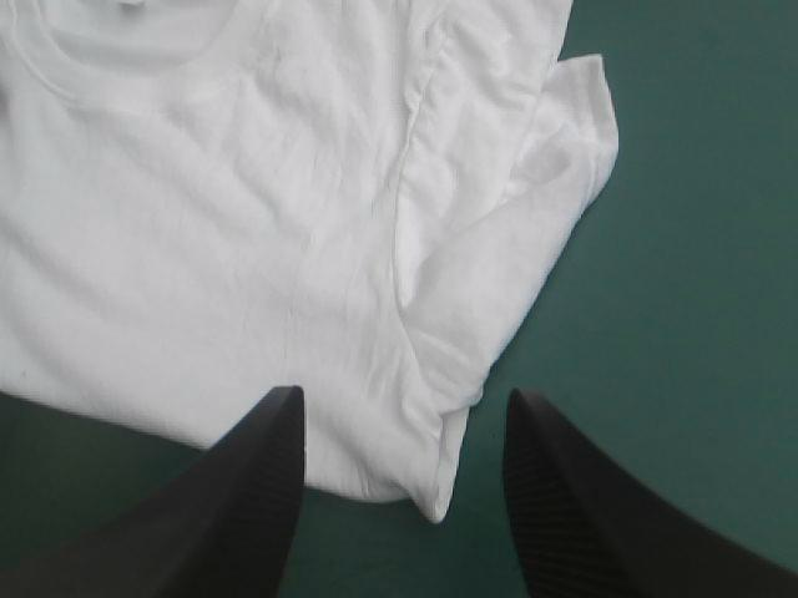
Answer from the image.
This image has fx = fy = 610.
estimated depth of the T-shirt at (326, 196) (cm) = 31.9
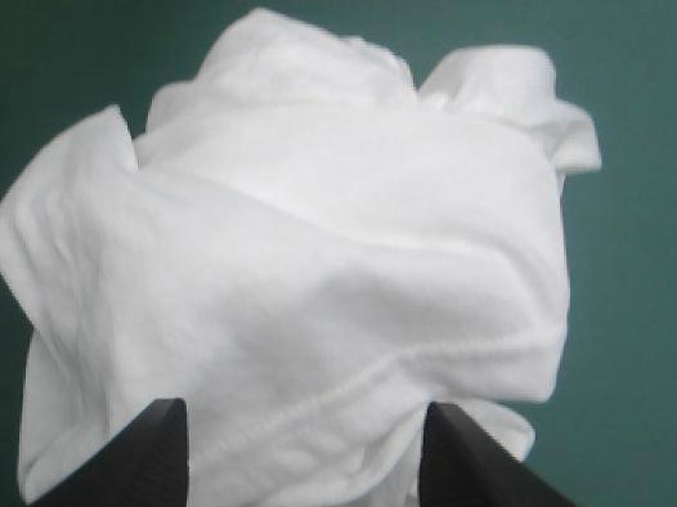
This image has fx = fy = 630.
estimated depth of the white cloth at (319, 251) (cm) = 16.4
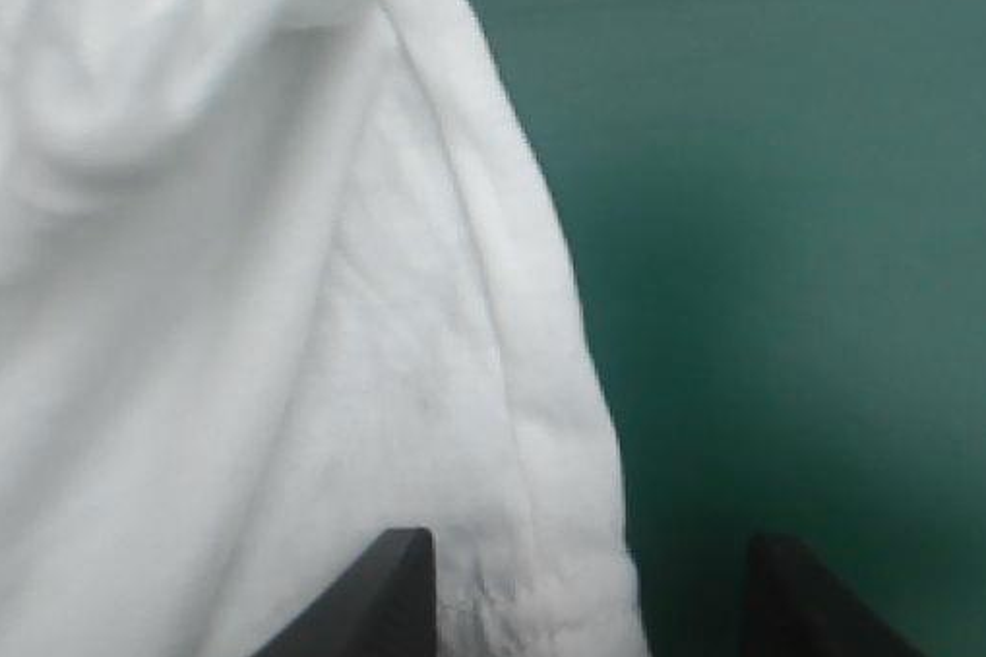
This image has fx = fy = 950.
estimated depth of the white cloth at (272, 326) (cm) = 12.9
